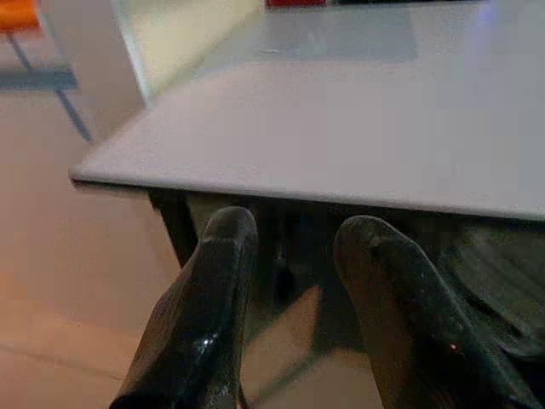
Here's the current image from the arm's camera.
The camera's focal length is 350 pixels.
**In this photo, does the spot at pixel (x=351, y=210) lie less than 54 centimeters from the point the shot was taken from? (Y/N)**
Y

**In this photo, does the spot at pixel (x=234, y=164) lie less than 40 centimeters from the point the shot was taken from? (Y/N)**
Y

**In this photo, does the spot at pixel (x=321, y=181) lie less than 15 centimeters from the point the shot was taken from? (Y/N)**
N

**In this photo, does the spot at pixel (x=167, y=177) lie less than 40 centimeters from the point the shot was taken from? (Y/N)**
Y

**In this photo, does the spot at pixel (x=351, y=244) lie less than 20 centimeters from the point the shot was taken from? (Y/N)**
Y

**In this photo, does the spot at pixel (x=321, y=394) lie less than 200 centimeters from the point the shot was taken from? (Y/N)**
Y

